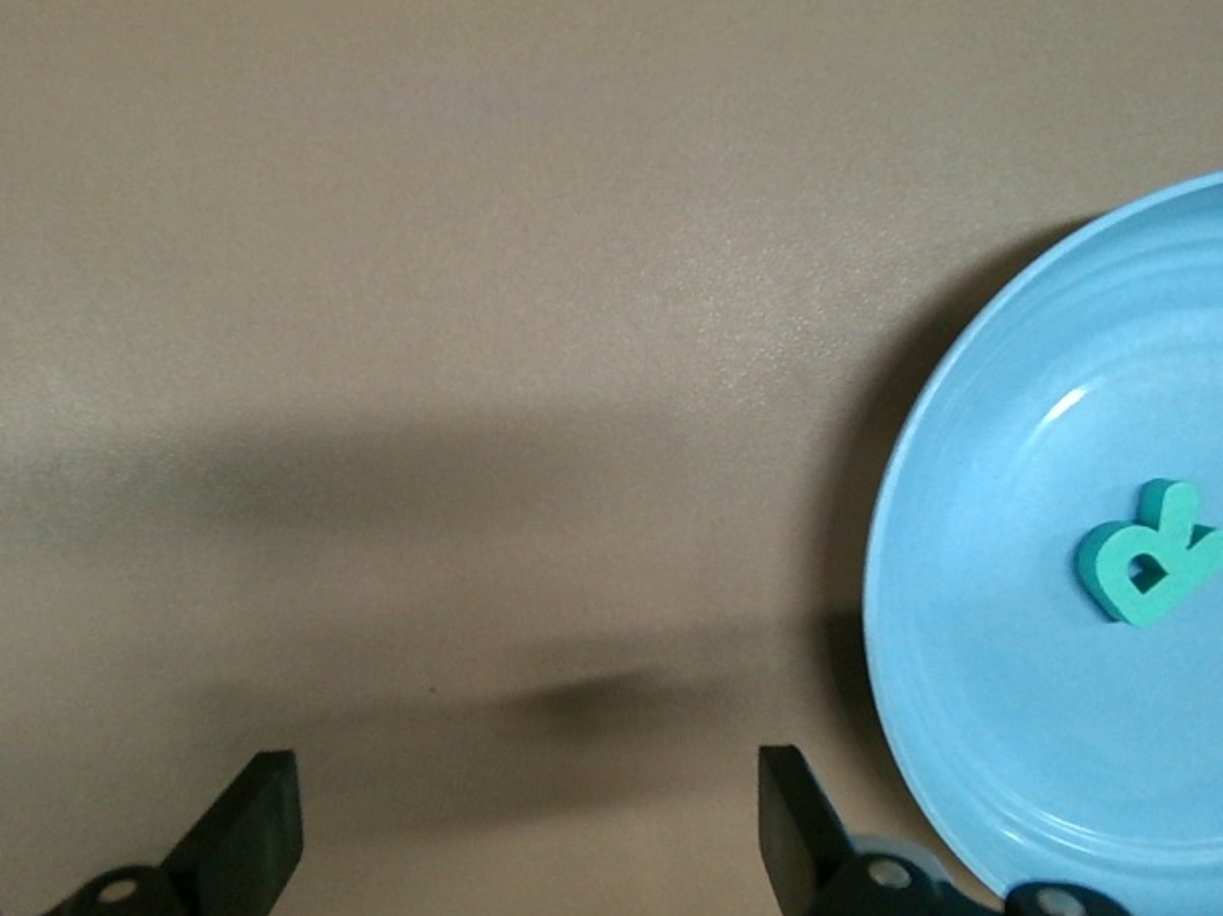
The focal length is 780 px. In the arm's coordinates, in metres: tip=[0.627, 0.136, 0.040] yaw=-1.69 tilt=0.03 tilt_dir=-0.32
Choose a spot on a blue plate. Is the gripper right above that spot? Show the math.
Blue plate: at (1054, 731)
Spot straight below the gripper: (539, 684)
Offset right in the image ≈ 0.138 m
Offset up in the image ≈ -0.014 m
Image right, in the arm's axes = (cos(yaw), sin(yaw)) = (cos(-1.69), sin(-1.69)) = (-0.119, -0.993)
Image up, in the arm's axes = (-sin(yaw), cos(yaw)) = (0.993, -0.119)
Move = offset right × image right + offset up × image up = 0.138 × (-0.119, -0.993) + (-0.014) × (0.993, -0.119) = (-0.030, -0.135) m
Goal = tip + move = (0.627, 0.136) + (-0.030, -0.135) = (0.597, 0.001) m
Distance to move = √((-0.030)² + (-0.135)²) = 0.138 m
Lined up (within 0.02 m)? 0.138 ≥ 0.02, so no
